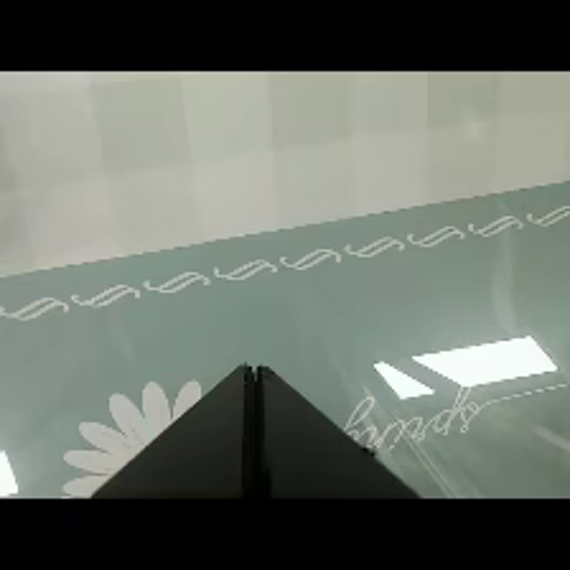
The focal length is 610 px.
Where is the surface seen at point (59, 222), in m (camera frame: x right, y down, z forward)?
(-0.095, -0.033, 0.282)

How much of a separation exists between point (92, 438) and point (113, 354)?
0.167ft

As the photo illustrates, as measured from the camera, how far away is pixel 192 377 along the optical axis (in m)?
0.327

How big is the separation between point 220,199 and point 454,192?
0.406 ft

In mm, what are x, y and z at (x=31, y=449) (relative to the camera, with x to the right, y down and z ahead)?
(-123, 81, 322)

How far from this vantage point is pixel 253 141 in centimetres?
28.8

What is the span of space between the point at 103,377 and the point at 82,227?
8.0 cm

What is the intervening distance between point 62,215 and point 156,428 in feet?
0.414

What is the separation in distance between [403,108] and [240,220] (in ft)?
0.316

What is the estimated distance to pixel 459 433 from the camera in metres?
0.381

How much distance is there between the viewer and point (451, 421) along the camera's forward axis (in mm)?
376

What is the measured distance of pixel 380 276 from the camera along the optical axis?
0.329 m

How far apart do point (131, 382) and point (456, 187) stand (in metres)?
0.199

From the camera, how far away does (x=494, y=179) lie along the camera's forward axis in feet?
1.060

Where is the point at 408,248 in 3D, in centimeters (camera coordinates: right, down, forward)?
(7.6, -2.5, 32.7)

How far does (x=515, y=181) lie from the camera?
32.6cm

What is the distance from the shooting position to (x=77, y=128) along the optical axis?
0.269 m

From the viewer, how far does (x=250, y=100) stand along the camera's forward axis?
0.281m
